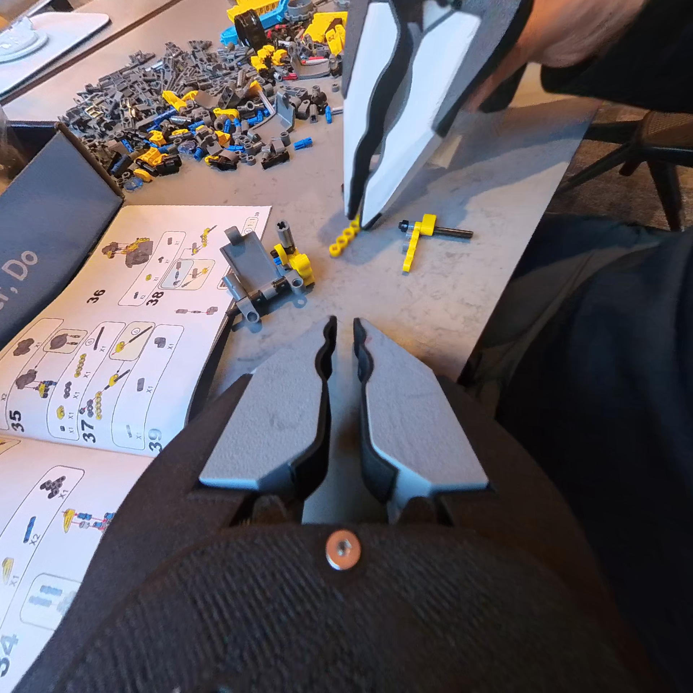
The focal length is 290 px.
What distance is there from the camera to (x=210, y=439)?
0.240 feet

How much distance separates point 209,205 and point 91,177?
82 millimetres

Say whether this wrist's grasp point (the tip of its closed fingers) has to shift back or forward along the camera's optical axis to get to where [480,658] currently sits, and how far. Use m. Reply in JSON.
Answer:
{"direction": "back", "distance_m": 0.113}

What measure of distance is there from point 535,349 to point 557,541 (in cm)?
22.5

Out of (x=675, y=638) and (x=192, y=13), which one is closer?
(x=675, y=638)

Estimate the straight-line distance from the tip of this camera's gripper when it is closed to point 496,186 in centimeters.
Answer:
15.5

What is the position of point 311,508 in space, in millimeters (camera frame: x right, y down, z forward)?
(-16, 74, 133)

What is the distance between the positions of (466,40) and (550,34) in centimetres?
7.1

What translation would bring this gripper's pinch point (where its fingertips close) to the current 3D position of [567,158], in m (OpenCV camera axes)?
(0.160, -0.121, 0.058)

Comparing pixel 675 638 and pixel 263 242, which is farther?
pixel 263 242

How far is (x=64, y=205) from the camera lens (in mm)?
198

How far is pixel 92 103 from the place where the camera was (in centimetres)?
30.7

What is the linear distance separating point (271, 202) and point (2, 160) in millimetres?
175

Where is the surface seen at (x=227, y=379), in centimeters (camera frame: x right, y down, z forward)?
(-6.7, 1.9, 16.4)

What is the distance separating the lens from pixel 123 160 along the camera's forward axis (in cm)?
25.7

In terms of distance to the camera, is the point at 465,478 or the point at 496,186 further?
the point at 496,186

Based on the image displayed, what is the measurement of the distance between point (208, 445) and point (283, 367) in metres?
0.033

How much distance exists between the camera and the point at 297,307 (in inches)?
7.10

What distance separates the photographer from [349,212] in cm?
19.7

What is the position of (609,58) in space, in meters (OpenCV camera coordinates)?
(0.158, -0.173, 0.175)

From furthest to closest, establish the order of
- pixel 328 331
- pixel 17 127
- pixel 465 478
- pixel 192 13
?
1. pixel 192 13
2. pixel 17 127
3. pixel 328 331
4. pixel 465 478

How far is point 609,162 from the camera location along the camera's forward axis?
914 millimetres

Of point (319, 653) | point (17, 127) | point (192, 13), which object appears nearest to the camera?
point (319, 653)

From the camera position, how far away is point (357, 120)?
170 mm

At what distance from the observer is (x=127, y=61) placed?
1.180ft

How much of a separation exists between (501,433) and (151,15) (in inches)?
27.00

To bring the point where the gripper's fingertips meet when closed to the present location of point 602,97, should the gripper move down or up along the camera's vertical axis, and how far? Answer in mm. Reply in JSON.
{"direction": "up", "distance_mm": 157}
